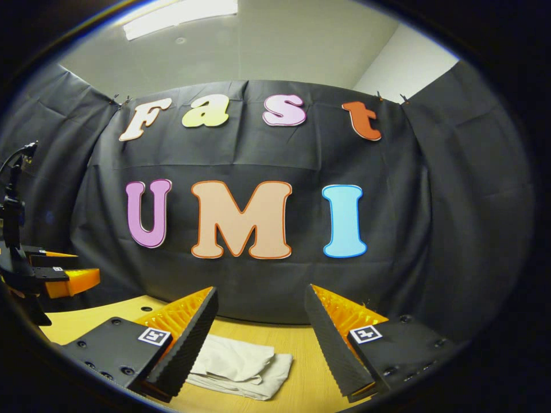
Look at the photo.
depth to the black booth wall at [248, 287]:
531mm
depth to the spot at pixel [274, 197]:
540mm
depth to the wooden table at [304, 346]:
362mm
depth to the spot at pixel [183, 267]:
536mm
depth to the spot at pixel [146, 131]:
546mm
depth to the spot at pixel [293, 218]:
543mm
